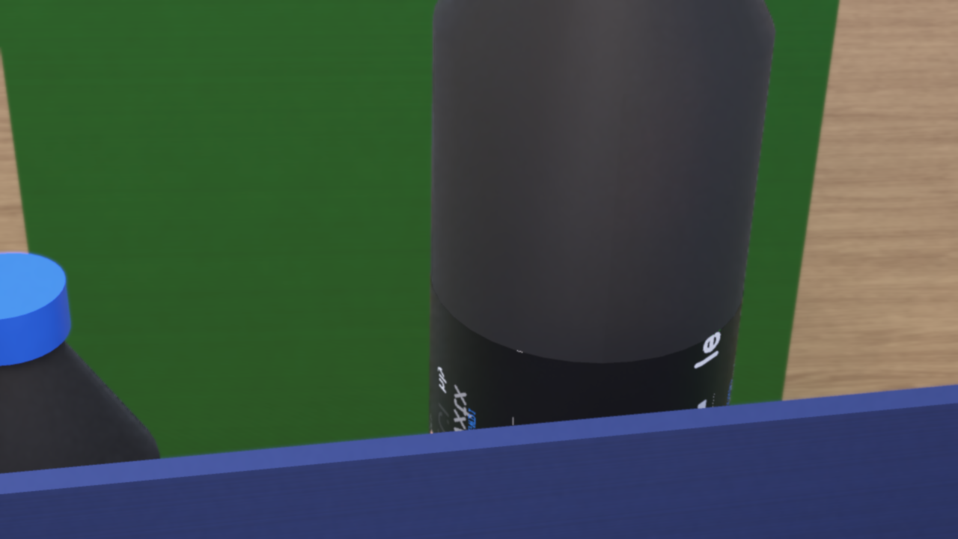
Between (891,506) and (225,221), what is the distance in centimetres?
126.1

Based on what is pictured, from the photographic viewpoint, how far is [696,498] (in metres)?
0.405

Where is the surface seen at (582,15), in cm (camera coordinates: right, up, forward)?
(2.4, 6.0, 40.0)

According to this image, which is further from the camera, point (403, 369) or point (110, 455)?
point (403, 369)

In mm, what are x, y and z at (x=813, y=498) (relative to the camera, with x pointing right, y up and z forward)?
(81, -55, 412)

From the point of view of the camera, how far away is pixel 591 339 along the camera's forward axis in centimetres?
43.7

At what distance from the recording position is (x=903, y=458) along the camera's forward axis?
0.410 meters

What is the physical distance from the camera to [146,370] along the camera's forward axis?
1.710m

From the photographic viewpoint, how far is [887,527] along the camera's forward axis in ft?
1.383

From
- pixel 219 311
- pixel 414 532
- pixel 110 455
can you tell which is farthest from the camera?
pixel 219 311

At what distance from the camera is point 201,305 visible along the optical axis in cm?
167.4

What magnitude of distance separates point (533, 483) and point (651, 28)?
110 mm

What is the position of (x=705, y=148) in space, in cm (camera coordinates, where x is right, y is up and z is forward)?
(5.5, 3.0, 41.6)

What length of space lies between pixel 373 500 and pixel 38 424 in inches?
3.39

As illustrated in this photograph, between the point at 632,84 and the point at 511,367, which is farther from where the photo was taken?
the point at 511,367

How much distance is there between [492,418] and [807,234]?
1935 millimetres

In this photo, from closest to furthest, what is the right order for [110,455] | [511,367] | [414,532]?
[414,532] < [110,455] < [511,367]

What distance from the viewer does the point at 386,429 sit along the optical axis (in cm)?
177.1

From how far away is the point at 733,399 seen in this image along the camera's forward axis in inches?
70.23

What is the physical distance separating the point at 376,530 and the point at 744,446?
3.48 inches

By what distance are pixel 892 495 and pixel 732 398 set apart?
138.0cm

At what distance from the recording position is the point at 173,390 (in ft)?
5.660
